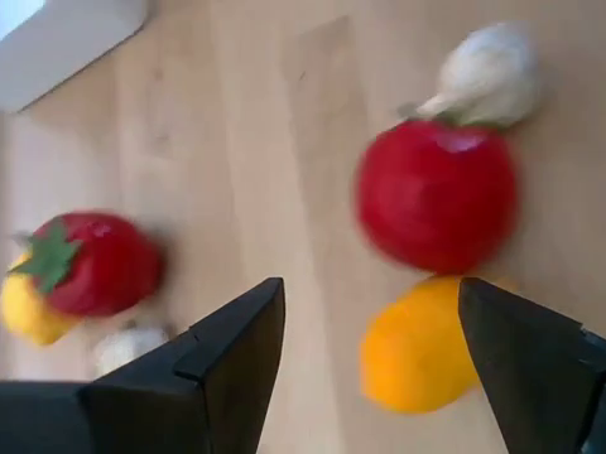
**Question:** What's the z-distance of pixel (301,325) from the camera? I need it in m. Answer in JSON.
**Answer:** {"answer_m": 0.229}

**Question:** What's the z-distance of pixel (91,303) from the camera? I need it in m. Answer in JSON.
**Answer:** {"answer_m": 0.239}

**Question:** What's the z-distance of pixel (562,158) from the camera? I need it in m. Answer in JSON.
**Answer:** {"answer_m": 0.179}

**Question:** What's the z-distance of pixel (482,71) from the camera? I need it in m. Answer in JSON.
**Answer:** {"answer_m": 0.161}

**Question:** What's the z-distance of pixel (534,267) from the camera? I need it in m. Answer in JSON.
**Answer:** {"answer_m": 0.179}

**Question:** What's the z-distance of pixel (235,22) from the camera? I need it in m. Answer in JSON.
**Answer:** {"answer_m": 0.282}

